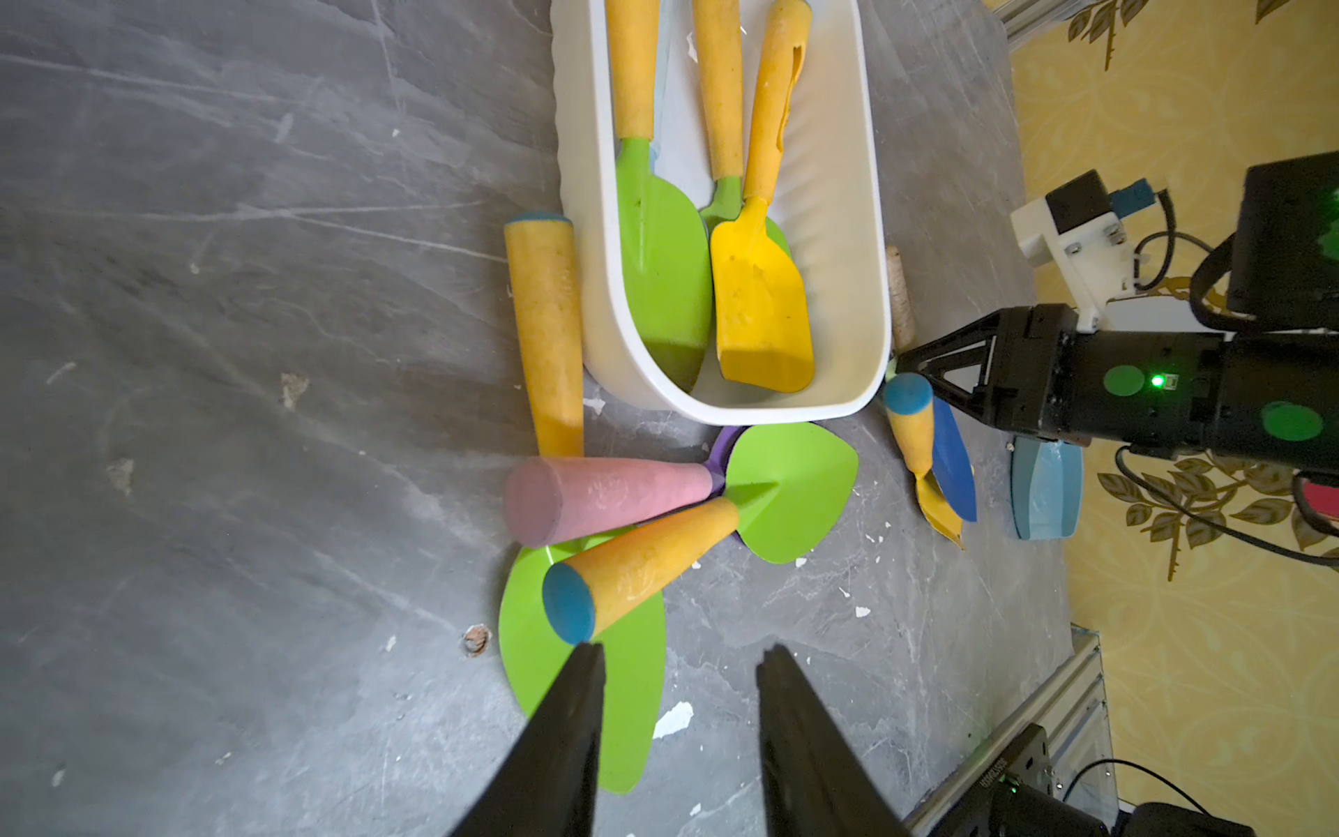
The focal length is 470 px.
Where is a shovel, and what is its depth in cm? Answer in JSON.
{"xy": [764, 344], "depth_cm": 25.3}
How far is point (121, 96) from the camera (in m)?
0.135
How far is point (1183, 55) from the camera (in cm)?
50.6
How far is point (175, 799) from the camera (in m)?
0.130
